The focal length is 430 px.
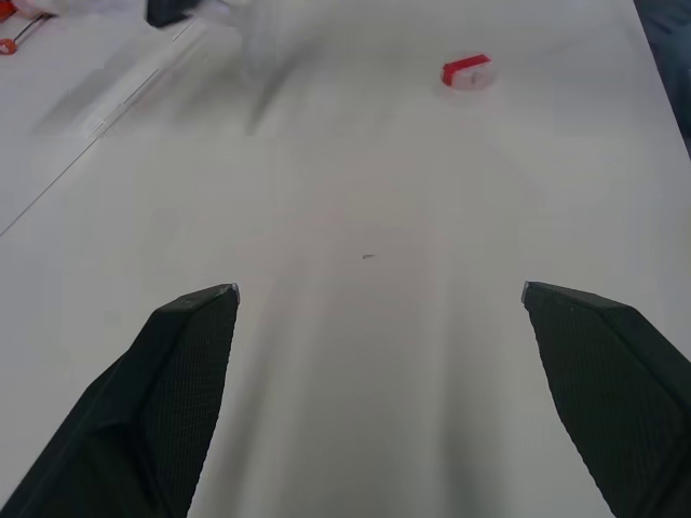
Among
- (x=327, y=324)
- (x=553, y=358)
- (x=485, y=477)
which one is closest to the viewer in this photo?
(x=553, y=358)

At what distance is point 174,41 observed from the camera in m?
0.395

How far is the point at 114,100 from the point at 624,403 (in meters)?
0.383

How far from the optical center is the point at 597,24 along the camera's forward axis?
0.340m

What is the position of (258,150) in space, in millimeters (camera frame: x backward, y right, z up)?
(-275, -56, 72)

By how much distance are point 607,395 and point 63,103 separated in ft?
1.354

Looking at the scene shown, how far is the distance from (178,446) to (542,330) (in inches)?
3.05

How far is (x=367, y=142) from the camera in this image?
0.268 m

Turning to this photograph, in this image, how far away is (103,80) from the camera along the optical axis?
360 millimetres

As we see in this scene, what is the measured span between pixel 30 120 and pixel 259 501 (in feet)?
1.122

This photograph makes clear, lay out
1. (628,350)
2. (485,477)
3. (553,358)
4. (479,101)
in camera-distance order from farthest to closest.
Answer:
(479,101) > (485,477) > (553,358) > (628,350)

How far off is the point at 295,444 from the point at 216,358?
87 mm

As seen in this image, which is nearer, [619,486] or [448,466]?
[619,486]

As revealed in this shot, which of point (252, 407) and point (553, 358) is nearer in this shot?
point (553, 358)

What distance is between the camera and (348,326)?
0.617 ft

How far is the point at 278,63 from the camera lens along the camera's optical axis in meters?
0.345

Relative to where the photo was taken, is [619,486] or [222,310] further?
[222,310]

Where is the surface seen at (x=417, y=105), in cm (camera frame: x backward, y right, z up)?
(-28.9, 4.8, 10.7)

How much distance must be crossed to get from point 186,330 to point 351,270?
0.138m

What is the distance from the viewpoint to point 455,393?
0.541 ft

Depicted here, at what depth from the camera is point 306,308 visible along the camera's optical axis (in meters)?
0.196

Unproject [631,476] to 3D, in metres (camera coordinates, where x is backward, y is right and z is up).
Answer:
(-0.066, 0.044, -0.033)

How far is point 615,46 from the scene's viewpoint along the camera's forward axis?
0.315 metres
